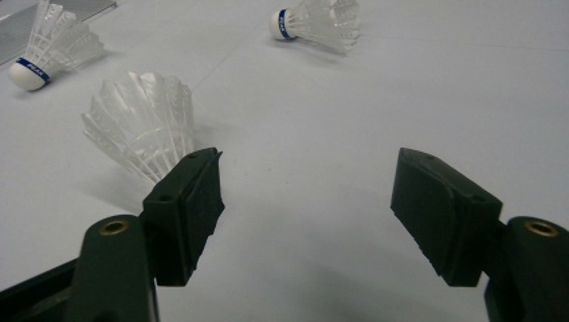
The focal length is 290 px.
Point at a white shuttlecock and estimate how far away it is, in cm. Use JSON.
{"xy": [138, 117], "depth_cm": 15.0}
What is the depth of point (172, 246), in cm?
7.0
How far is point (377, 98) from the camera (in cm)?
20.7
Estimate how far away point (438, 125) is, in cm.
18.3
